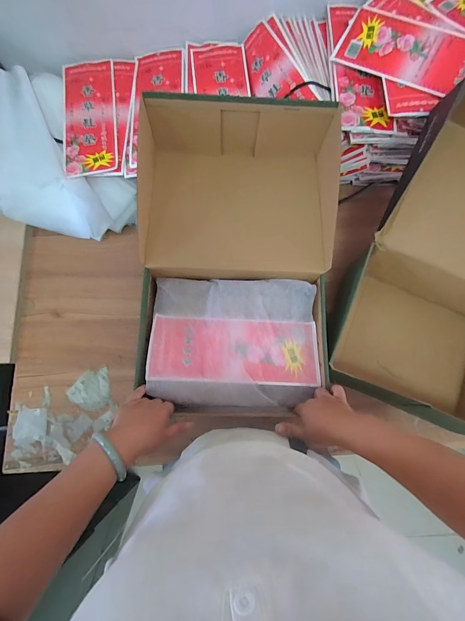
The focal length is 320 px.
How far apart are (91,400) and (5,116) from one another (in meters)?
0.64

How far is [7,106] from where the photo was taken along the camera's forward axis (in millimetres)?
697

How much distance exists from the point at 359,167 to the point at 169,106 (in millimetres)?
419

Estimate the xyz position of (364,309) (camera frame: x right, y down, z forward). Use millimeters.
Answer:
(281, -2, 676)

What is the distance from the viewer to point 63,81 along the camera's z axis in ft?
2.40

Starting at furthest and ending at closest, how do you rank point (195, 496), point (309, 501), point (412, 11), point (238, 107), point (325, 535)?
point (412, 11), point (238, 107), point (195, 496), point (309, 501), point (325, 535)

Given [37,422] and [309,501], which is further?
[37,422]

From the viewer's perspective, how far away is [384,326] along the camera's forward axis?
67.5 cm

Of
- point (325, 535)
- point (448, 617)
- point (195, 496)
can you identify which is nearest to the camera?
point (448, 617)

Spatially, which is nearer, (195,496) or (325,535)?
(325,535)

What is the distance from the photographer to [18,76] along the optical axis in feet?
2.35

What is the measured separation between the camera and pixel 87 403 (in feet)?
2.05

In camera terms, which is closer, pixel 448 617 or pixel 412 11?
pixel 448 617

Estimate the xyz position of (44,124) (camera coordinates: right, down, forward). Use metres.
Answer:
(-0.417, -0.411, 0.701)

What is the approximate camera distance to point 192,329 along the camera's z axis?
56.6 centimetres

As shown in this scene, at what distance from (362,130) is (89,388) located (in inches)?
28.70

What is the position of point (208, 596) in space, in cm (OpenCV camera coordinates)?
(-1.4, 17.1, 19.0)

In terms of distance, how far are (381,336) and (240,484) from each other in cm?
50.1

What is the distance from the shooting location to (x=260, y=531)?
0.23 metres

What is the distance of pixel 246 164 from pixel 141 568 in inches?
24.72

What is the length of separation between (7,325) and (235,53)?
75.2cm

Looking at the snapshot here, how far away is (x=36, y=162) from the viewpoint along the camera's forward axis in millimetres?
677

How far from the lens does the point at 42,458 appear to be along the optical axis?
0.60 meters
